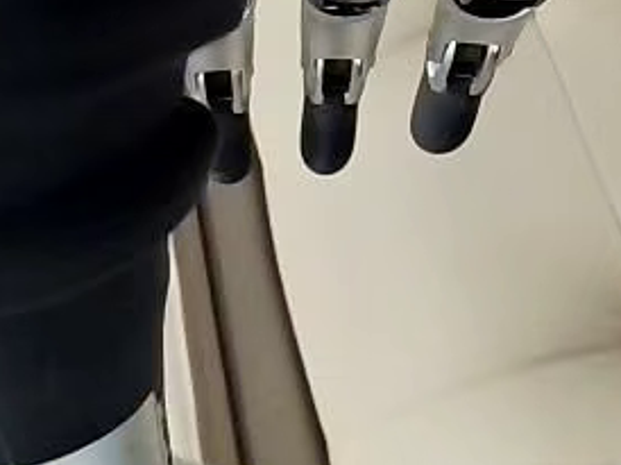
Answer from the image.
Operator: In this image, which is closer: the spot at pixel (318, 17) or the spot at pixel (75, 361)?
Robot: The spot at pixel (75, 361)
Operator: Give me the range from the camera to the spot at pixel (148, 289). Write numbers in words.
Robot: Six centimetres
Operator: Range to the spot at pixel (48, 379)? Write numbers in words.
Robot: Six centimetres
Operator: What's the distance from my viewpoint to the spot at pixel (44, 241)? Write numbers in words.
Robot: Five centimetres
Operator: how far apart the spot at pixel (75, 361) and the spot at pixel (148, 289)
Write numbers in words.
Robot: One centimetre
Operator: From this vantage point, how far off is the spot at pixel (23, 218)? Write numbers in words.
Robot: Five centimetres
